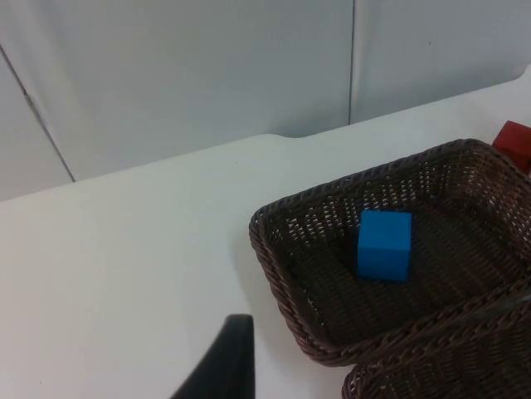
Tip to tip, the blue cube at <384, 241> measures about 68mm.
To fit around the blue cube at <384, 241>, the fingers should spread 48mm.
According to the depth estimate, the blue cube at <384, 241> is 493mm from the camera.
